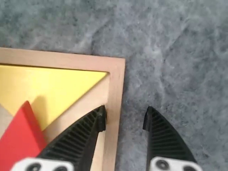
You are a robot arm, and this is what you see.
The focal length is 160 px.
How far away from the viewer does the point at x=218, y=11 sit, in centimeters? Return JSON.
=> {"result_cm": 11.2}
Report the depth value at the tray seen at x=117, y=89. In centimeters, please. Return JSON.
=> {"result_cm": 11.7}
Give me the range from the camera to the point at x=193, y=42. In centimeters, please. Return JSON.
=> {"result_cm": 11.6}
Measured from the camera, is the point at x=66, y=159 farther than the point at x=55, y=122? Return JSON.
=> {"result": false}
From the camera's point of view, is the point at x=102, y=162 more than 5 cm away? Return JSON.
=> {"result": true}
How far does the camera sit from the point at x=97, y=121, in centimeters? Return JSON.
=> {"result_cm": 10.9}
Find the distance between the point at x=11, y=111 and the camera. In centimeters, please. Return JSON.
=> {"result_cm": 11.4}
